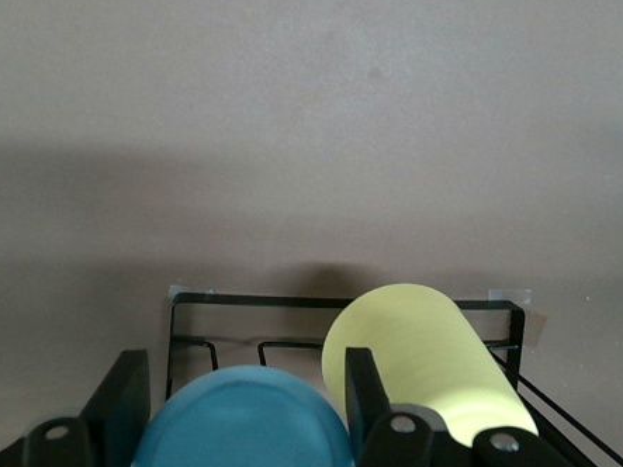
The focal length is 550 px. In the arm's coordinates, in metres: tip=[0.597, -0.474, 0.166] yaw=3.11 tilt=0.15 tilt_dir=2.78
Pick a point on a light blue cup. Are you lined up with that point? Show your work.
Light blue cup: pixel (242, 436)
Spot straight below the gripper: (247, 373)
Offset right in the image ≈ -0.004 m
Offset up in the image ≈ 0.006 m (measured in the arm's xy plane; from this camera angle, the point appears below the landing spot)
Image right, in the arm's axes = (cos(yaw), sin(yaw)) = (cos(3.11), sin(3.11)) = (-1.000, 0.032)
Image up, in the arm's axes = (-sin(yaw), cos(yaw)) = (-0.032, -1.000)
Move = offset right × image right + offset up × image up = -0.004 × (-1.000, 0.032) + 0.006 × (-0.032, -1.000) = (0.004, -0.006) m
Target = tip + move = (0.597, -0.474) + (0.004, -0.006) = (0.601, -0.480) m
Length of the move = √(0.004² + (-0.006)²) = 0.007 m
Lined up (within 0.02 m)? 0.007 < 0.02, so yes
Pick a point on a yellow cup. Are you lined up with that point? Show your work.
Yellow cup: pixel (425, 359)
Spot straight below the gripper: (247, 373)
Offset right in the image ≈ 0.073 m
Offset up in the image ≈ -0.022 m (measured in the arm's xy plane; from this camera angle, the point appears above the landing spot)
Image right, in the arm's axes = (cos(yaw), sin(yaw)) = (cos(3.11), sin(3.11)) = (-1.000, 0.032)
Image up, in the arm's axes = (-sin(yaw), cos(yaw)) = (-0.032, -1.000)
Move = offset right × image right + offset up × image up = 0.073 × (-1.000, 0.032) + (-0.022) × (-0.032, -1.000) = (-0.072, 0.024) m
Target = tip + move = (0.597, -0.474) + (-0.072, 0.024) = (0.525, -0.450) m
Length of the move = √((-0.072)² + 0.024²) = 0.076 m
Lined up (within 0.02 m)? 0.076 ≥ 0.02, so no
